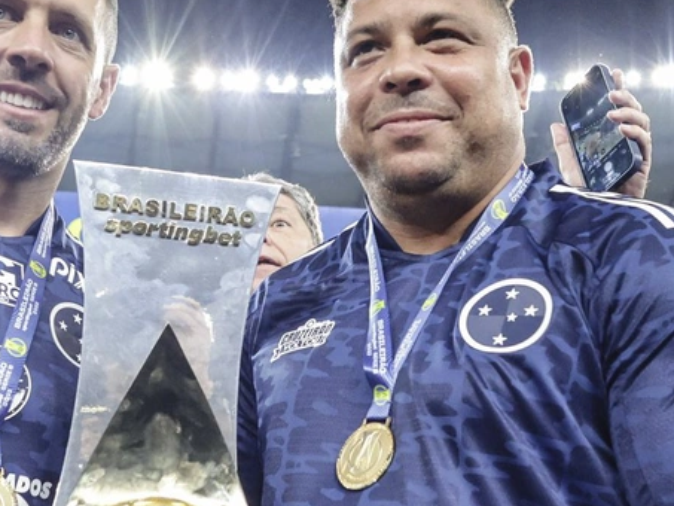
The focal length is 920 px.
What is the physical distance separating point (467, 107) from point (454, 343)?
498 millimetres

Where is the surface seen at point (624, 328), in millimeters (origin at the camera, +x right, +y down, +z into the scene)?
(461, 127, 1572)

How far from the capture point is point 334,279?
1963 millimetres

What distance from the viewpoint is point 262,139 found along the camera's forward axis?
17.2 m

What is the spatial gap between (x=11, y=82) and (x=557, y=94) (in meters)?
16.0

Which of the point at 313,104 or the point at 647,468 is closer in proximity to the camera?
the point at 647,468

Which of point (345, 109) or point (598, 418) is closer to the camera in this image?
point (598, 418)

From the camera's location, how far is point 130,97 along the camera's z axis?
15704mm

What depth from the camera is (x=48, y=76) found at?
6.32 ft

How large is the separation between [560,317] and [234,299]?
58 centimetres

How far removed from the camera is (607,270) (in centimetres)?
164

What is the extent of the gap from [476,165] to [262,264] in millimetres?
1778

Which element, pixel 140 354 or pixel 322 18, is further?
pixel 322 18

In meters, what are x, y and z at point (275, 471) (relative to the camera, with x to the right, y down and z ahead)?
(-0.11, 0.40, 1.64)

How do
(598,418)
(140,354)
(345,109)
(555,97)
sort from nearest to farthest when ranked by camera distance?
(140,354), (598,418), (345,109), (555,97)

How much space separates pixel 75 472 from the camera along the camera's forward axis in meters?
1.28

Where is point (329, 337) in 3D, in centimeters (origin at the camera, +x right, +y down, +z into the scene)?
(-2, 16, 179)

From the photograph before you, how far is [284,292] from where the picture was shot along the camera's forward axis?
2004 millimetres

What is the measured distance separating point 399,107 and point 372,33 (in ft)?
0.63

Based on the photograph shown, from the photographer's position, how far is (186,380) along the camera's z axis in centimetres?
133

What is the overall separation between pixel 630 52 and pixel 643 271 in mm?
15856

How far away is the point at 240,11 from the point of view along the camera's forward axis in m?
14.4

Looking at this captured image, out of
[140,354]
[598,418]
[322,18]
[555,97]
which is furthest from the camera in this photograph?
[555,97]
